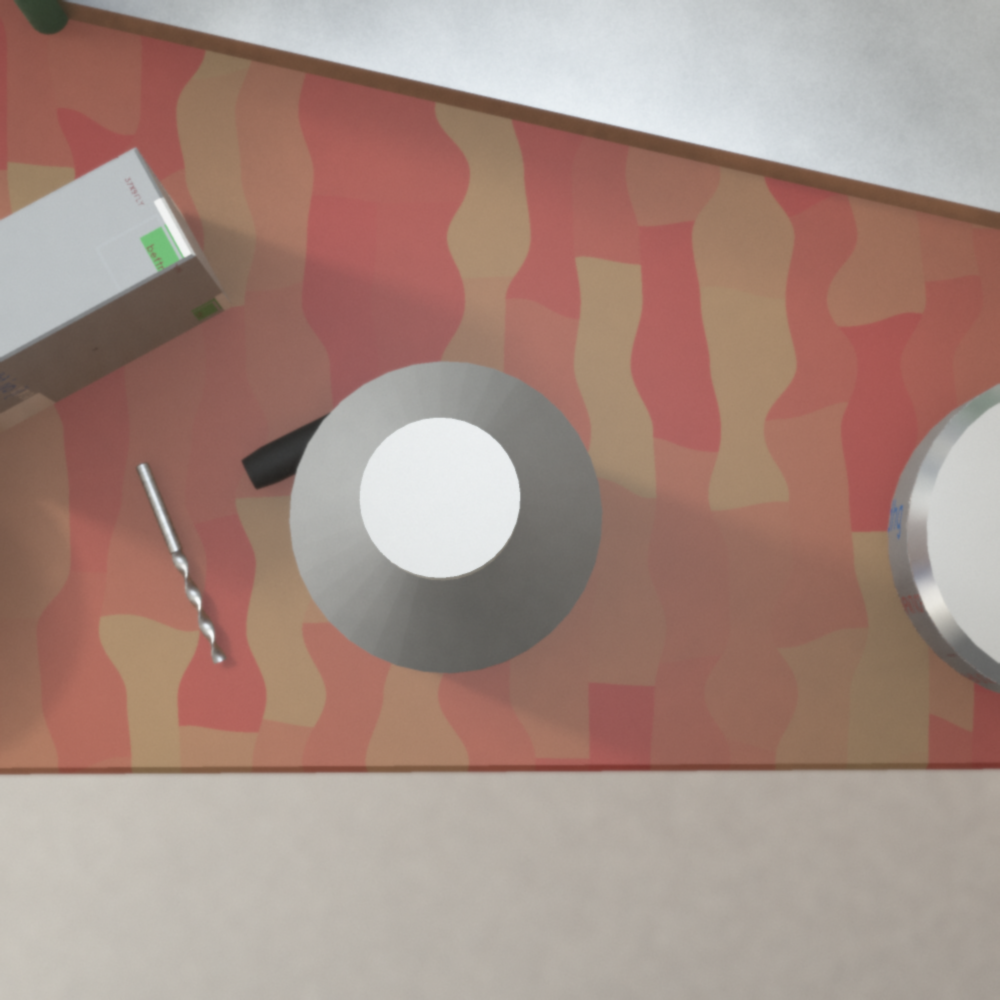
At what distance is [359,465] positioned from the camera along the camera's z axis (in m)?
0.419

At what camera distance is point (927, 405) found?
0.560m

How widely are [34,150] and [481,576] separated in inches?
8.81

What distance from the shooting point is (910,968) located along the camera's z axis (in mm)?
1270

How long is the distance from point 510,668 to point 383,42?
0.168 meters

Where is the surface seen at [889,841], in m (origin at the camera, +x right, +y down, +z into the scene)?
(0.238, 0.208, 1.276)

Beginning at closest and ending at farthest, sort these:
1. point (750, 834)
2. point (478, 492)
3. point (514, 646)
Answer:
point (478, 492) < point (514, 646) < point (750, 834)

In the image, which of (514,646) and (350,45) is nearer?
(514,646)

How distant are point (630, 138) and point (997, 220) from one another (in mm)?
100

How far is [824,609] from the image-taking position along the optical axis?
556 millimetres

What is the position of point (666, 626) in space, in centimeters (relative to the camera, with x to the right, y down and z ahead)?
(4.4, 3.4, 55.5)

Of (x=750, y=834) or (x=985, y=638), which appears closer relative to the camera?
(x=985, y=638)

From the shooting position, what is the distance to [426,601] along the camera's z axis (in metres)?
0.417

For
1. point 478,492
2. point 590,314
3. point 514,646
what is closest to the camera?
point 478,492

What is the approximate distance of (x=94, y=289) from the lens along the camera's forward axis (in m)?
0.490

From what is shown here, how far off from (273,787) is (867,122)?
81.4 cm

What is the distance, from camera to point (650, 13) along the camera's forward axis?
55.0 cm

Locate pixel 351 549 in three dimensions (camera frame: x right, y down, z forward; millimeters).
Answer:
(-30, 10, 420)

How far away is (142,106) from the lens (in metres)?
0.566

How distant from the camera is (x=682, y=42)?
55.0cm

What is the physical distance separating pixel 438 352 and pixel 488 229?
3.6 centimetres

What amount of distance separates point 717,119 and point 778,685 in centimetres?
15.0
